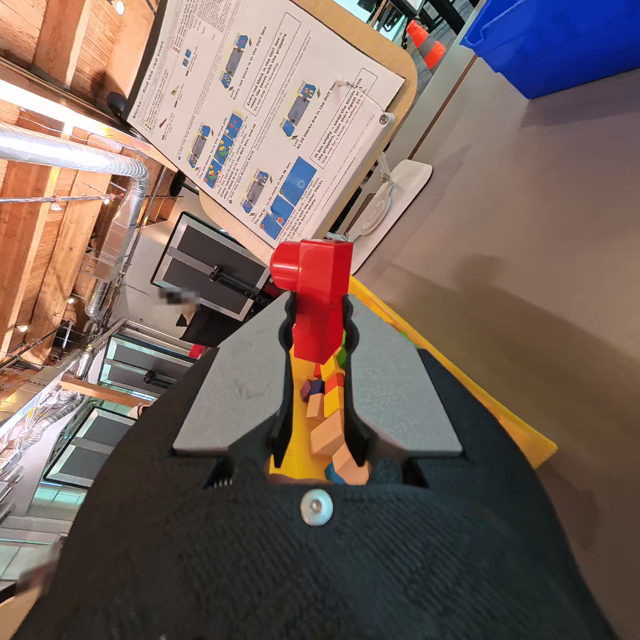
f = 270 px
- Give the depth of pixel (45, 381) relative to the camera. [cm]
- 463.6 cm
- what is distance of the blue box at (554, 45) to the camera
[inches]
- 9.2 in
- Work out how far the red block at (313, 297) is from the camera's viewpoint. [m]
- 0.136 m
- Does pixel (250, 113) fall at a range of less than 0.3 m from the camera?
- no
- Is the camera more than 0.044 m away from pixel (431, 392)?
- yes
